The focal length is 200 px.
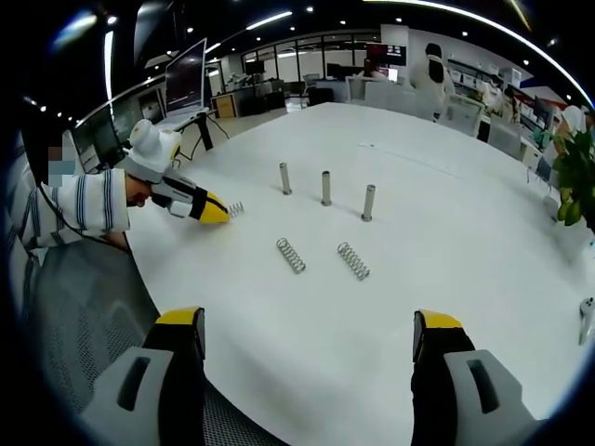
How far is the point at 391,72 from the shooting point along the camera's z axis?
2.267 metres

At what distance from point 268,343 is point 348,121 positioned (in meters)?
0.776

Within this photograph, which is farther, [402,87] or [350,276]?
[402,87]

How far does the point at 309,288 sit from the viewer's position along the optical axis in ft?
0.714

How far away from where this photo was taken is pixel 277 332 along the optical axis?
0.600 ft

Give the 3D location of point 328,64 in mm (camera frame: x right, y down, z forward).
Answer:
(601, -4253, 3830)

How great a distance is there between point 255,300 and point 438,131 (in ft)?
3.022

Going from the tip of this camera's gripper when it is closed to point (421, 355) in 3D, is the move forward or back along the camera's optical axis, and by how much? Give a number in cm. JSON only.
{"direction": "back", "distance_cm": 7.1}

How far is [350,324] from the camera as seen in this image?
7.19 inches

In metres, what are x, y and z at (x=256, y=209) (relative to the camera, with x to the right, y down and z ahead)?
(-0.084, -0.030, 0.328)

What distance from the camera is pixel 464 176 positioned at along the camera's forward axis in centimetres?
37.7

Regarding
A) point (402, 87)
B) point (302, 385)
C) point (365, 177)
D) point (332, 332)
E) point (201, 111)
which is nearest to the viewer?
point (302, 385)

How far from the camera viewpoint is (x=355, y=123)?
670mm

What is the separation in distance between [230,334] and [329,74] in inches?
220.41

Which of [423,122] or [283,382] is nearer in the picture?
[283,382]

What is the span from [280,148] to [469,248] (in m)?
0.506

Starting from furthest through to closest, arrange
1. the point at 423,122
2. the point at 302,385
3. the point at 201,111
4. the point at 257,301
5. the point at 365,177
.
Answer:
the point at 423,122 > the point at 201,111 > the point at 365,177 > the point at 257,301 > the point at 302,385

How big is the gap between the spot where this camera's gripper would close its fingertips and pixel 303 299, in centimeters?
8.5

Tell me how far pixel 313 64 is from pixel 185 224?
6076mm

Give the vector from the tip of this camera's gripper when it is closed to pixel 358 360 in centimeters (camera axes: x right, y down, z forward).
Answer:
(4.7, 6.8, 2.8)

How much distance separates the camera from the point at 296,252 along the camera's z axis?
0.255 m

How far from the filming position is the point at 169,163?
0.209 meters

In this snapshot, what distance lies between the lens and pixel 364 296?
204 mm

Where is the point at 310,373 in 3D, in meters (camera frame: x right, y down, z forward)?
(0.005, 0.139, 0.150)

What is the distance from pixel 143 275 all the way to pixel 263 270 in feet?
0.715

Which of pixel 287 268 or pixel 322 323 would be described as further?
pixel 287 268

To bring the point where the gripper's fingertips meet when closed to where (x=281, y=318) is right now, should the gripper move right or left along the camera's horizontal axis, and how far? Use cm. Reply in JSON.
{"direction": "left", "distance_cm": 3.0}
